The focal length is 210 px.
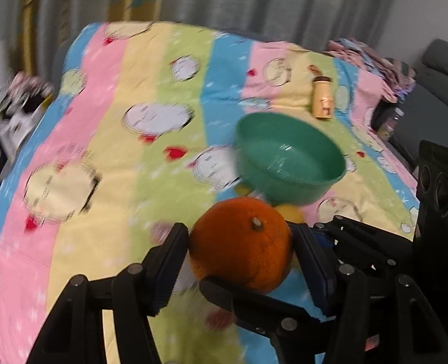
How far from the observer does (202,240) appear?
10.9cm

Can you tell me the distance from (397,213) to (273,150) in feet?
1.093

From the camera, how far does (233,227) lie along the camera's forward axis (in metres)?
0.105

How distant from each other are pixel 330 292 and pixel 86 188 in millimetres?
347

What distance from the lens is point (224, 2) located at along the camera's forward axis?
704 mm

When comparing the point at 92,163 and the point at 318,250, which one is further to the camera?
the point at 92,163

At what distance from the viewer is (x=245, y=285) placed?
3.82 inches

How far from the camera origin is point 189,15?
0.711m

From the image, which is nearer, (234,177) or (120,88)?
(234,177)

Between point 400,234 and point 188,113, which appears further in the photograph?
point 188,113

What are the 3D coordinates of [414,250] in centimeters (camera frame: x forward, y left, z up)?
(8.9, -12.1, -4.7)

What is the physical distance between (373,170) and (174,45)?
646 mm

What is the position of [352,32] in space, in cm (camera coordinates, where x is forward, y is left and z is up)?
(92.0, -81.0, 96.9)

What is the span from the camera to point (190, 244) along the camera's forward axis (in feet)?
0.378

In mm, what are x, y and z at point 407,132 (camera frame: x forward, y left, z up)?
(604, -749, 200)

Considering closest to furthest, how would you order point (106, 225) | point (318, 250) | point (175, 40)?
1. point (318, 250)
2. point (106, 225)
3. point (175, 40)

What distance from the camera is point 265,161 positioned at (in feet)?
1.342

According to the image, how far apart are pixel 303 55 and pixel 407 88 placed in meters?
0.561

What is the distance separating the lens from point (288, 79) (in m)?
0.583

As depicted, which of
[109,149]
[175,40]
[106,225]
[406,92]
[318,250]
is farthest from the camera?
[406,92]

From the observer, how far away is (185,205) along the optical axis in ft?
1.014

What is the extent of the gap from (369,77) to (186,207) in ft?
2.725

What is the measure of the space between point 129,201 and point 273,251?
0.254m
